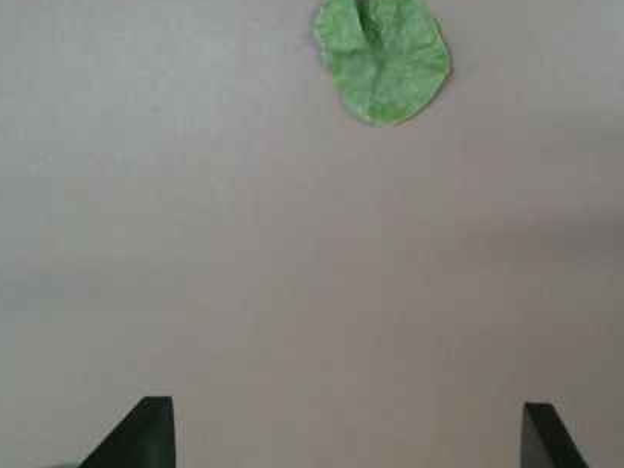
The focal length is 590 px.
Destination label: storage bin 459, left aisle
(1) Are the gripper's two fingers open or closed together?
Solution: Open, spread apart
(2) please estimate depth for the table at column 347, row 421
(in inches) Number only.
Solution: 23.4
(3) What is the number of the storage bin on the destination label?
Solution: Bin 459
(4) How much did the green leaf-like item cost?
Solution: The photo doesn't show what it cost, so I can't tell.
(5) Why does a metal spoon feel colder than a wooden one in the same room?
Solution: Metal conducts heat away from your hand faster than wood does.
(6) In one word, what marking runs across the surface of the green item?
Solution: Veins
